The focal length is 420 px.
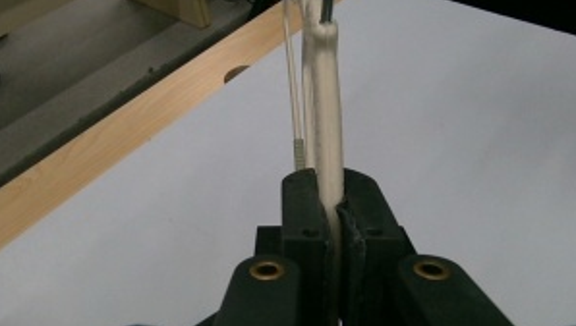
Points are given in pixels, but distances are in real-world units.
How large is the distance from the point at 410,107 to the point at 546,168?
0.430 feet

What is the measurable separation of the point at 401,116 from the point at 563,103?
0.504 ft

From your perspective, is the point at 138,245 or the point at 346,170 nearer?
the point at 346,170

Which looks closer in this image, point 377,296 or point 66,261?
point 377,296

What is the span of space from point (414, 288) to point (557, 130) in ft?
1.272

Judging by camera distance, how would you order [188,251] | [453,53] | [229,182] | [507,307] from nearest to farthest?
[507,307]
[188,251]
[229,182]
[453,53]

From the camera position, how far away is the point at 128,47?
66.53 inches

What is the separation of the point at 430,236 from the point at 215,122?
0.234 m

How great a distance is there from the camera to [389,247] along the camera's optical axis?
0.078 m

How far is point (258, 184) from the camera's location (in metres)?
0.372

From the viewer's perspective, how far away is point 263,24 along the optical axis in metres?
0.585

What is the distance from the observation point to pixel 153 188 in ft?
1.244

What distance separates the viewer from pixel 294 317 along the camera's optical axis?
0.201ft

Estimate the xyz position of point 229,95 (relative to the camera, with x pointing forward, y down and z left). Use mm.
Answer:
(457, -73, 64)

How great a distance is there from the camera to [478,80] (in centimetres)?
43.7

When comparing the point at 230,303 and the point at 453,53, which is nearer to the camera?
the point at 230,303

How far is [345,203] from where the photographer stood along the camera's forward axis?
94 millimetres

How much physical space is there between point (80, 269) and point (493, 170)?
35.2cm

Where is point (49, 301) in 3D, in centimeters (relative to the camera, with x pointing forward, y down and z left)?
(31.3, 10.6, 18.3)

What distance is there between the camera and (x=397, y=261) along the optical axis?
7.8cm

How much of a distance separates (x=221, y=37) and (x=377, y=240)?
1692 millimetres

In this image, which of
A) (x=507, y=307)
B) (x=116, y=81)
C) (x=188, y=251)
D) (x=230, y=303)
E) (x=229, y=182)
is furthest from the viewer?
(x=116, y=81)

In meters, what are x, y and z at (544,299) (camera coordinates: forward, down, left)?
(0.280, 0.093, -0.173)
